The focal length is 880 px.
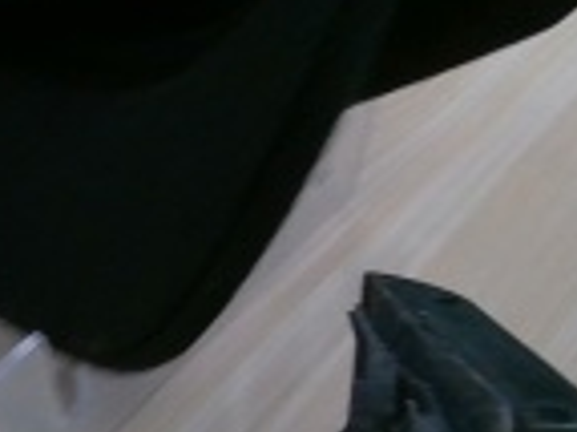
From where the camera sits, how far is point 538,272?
319 millimetres

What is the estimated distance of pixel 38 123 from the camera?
169 mm

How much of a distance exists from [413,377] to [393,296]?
0.043 ft

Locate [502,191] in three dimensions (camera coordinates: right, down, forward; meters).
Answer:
(0.076, -0.008, 0.349)

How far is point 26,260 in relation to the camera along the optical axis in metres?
0.18

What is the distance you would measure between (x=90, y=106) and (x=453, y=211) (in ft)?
0.65

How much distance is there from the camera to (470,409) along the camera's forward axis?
86mm

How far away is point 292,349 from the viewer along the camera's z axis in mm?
285

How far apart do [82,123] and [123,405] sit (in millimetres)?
120

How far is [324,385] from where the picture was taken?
277 mm

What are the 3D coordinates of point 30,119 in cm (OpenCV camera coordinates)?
(-5.1, -2.0, 16.9)

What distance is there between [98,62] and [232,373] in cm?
13.8

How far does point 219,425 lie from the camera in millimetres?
260

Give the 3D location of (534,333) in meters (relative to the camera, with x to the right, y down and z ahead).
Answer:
(0.076, 0.038, 0.299)

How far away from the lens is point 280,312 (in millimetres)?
294

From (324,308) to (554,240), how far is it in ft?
0.29

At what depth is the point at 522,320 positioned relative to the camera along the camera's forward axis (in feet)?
0.99

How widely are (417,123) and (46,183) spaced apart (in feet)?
0.74
